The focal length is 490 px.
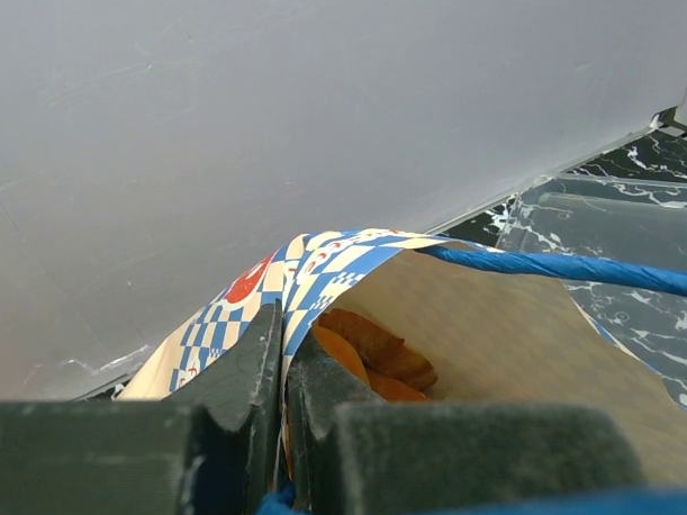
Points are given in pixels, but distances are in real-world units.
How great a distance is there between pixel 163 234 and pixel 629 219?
0.49 meters

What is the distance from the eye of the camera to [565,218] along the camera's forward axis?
1.871ft

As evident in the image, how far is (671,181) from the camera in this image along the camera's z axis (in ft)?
1.91

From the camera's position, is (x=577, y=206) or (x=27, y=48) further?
(x=577, y=206)

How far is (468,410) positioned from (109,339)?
0.55 m

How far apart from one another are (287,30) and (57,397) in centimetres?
45.1

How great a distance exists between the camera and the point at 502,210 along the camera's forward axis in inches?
23.63

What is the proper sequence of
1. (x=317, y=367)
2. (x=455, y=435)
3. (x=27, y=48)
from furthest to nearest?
(x=27, y=48)
(x=317, y=367)
(x=455, y=435)

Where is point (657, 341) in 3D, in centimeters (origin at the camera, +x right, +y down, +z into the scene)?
(26.3, 7.1, 43.8)

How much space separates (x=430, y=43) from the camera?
493 mm

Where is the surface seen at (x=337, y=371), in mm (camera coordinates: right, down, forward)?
(-1, 23, 97)

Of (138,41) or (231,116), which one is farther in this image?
(231,116)

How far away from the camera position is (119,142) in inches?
16.19

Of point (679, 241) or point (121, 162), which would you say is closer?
point (121, 162)

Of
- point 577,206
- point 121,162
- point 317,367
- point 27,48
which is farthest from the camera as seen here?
point 577,206

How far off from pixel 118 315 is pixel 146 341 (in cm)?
4.8

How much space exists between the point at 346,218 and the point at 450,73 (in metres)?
0.19

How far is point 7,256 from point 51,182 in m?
0.09

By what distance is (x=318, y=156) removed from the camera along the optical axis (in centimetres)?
50.2

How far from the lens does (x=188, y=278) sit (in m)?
0.51

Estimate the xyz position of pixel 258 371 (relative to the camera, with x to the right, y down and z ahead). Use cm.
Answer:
(-1.7, 2.3, 9.5)

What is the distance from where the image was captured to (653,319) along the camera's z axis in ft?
1.49

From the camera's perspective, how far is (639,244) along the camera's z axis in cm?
52.2
